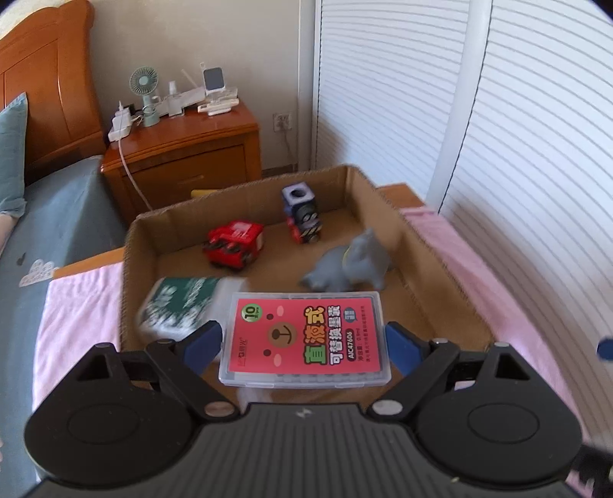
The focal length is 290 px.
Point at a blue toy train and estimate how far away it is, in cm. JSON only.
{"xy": [302, 215], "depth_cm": 28.1}
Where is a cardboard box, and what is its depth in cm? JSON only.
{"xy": [429, 264], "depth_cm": 21.9}
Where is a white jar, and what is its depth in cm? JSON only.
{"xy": [180, 307], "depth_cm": 19.5}
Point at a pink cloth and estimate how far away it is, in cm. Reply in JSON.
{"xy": [77, 310], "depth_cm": 25.4}
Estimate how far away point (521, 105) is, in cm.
30.7
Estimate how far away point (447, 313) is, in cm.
20.6
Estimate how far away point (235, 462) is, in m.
0.040
